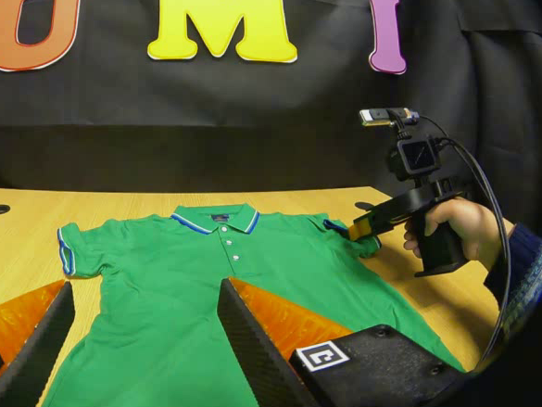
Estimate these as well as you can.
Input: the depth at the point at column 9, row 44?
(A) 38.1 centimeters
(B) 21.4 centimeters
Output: (A)
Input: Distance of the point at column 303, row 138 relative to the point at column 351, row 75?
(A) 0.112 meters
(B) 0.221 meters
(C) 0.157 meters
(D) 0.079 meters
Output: (B)
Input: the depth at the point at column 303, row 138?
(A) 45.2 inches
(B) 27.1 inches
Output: (B)
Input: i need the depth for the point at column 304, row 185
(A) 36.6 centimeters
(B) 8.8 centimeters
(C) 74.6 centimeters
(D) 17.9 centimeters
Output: (C)
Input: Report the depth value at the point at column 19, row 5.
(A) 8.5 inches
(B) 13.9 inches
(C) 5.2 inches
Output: (B)
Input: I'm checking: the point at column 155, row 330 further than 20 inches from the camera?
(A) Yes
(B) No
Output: (B)
